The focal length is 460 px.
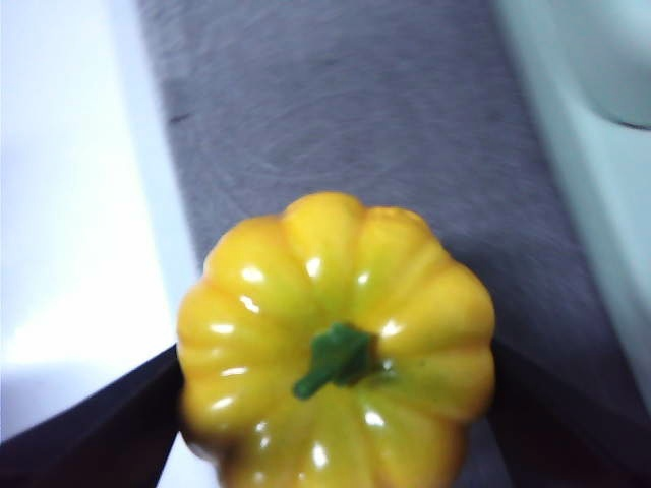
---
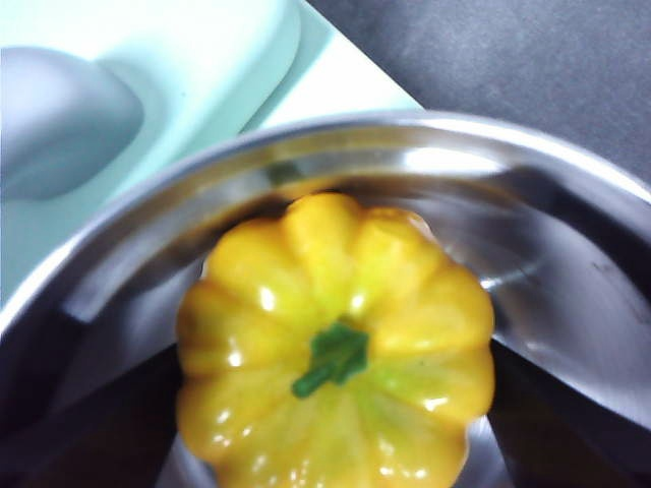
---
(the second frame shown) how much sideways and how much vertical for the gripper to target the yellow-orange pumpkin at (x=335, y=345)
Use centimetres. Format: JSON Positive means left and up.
{"left_cm": 0.1, "up_cm": 2.1}
